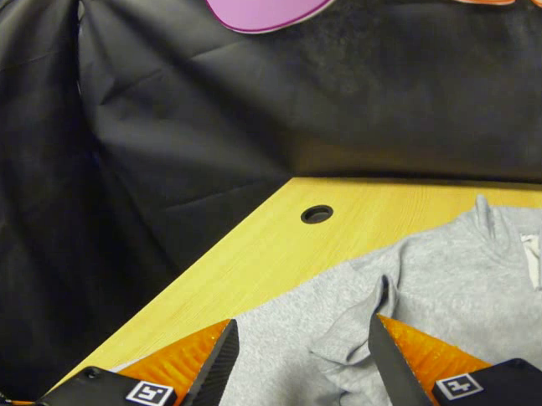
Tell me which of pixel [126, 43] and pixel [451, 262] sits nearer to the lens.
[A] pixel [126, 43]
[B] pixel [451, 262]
B
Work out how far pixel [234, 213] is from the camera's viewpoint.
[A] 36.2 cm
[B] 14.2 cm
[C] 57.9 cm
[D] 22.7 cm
C
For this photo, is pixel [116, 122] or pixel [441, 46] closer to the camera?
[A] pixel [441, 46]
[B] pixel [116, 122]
A
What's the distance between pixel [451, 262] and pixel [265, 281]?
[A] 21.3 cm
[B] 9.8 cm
A
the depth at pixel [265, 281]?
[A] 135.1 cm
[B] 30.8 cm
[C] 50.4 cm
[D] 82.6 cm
B
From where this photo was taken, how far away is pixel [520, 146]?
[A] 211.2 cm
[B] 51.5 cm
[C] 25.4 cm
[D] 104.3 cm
C
